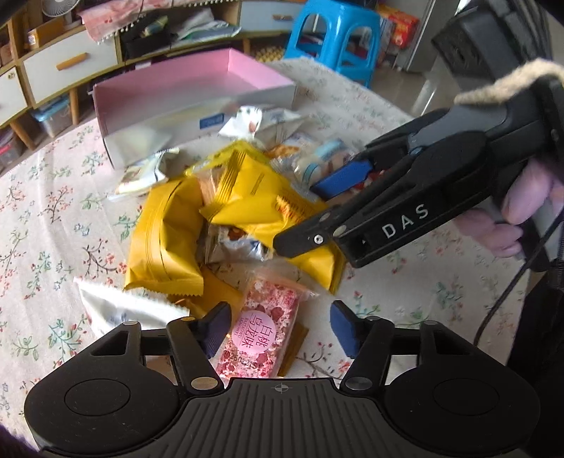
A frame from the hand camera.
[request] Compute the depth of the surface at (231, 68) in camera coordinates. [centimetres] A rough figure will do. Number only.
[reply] 39
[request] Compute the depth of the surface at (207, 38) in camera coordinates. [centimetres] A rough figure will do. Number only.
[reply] 82
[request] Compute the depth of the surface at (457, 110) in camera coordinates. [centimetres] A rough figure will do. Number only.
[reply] 11
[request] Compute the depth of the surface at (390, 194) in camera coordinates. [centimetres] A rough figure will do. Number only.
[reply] 10
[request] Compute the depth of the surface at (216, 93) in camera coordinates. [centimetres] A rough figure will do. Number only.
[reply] 35
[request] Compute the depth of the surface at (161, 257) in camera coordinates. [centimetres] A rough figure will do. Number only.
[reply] 16
